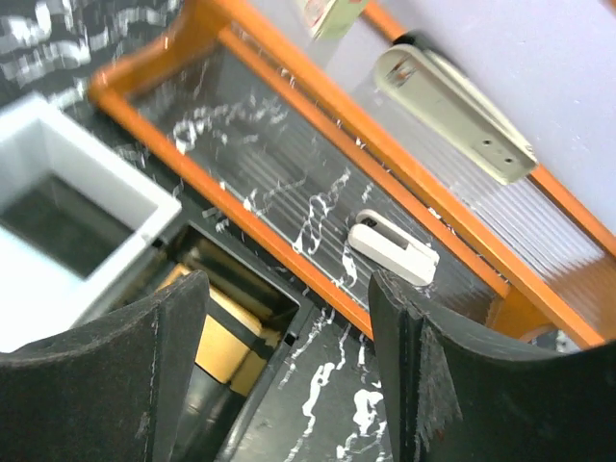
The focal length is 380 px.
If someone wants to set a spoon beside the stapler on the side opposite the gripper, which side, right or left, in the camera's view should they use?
right

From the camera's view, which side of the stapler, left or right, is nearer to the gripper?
left

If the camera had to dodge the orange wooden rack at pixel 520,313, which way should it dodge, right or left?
left

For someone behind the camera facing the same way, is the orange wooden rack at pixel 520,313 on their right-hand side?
yes

